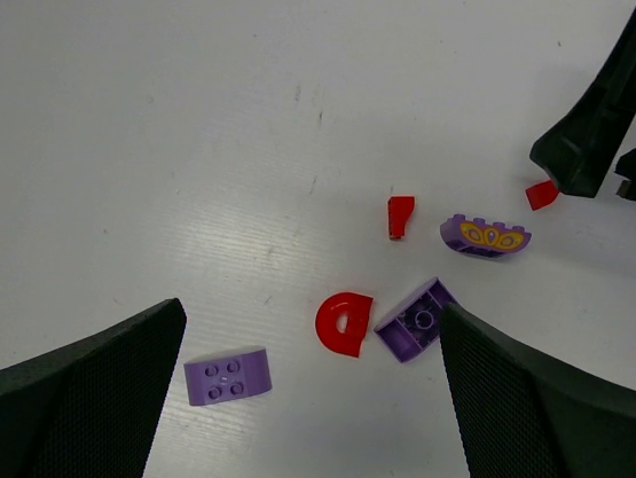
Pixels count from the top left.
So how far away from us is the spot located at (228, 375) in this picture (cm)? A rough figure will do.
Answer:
33
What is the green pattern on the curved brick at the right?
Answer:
The pattern is yellow-orange, not green.
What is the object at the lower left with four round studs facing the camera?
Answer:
It is a toy building brick.
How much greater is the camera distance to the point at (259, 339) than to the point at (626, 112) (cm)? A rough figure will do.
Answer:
12
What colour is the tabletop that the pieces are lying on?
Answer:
The tabletop is white or pale grey.
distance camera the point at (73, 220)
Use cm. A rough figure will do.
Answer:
36
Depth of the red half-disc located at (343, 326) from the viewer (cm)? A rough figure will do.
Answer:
34
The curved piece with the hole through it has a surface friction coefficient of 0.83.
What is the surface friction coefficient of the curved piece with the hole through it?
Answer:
0.83
